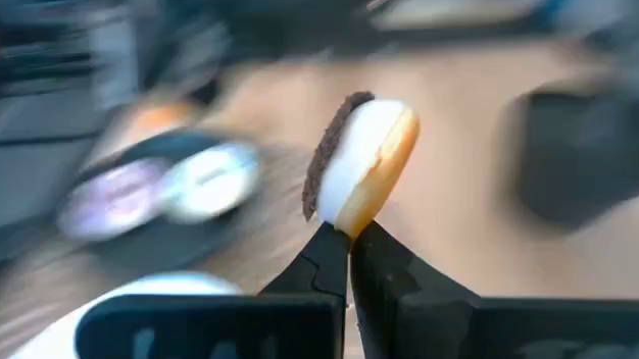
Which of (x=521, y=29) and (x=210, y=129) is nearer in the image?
(x=210, y=129)

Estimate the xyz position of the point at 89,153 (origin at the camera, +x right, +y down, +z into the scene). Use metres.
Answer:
(-0.316, -0.036, 0.449)

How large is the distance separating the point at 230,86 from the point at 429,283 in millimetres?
538

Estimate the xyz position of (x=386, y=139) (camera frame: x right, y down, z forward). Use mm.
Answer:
(20, -12, 99)

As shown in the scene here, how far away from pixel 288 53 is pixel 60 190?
0.41m

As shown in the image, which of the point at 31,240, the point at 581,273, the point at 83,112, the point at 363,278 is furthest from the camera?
the point at 83,112

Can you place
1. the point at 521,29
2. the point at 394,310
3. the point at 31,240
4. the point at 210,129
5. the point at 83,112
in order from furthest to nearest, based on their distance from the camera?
the point at 521,29, the point at 83,112, the point at 210,129, the point at 31,240, the point at 394,310

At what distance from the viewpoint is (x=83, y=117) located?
1.676ft

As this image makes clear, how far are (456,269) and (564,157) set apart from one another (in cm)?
12.4

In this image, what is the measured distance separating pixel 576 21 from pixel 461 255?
1.687 ft

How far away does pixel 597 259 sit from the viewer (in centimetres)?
28.7

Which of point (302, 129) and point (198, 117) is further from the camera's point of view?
point (198, 117)

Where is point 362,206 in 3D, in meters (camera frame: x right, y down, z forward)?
(0.013, 0.008, 0.096)

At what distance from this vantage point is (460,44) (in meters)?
0.56

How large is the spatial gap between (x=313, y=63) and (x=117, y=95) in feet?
1.09

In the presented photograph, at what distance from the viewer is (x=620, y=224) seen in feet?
1.01

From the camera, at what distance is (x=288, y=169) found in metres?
0.38

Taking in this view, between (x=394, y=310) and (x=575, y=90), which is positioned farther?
(x=575, y=90)

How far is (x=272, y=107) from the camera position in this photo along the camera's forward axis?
48.9cm

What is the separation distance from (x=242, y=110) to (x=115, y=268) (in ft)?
0.92

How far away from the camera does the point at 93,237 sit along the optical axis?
318mm

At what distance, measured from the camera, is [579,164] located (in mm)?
251

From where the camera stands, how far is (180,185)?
0.34m
